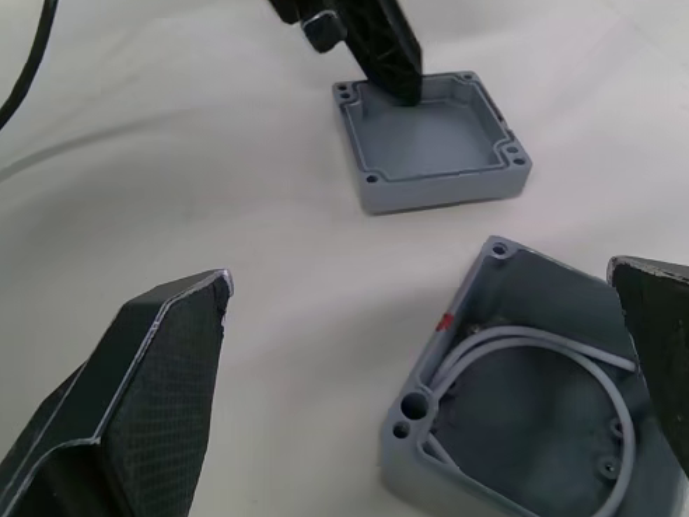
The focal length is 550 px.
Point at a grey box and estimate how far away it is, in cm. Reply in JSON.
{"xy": [443, 152], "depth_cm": 25.2}
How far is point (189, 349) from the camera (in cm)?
8.3
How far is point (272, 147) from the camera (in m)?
0.254
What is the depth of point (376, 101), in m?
0.266
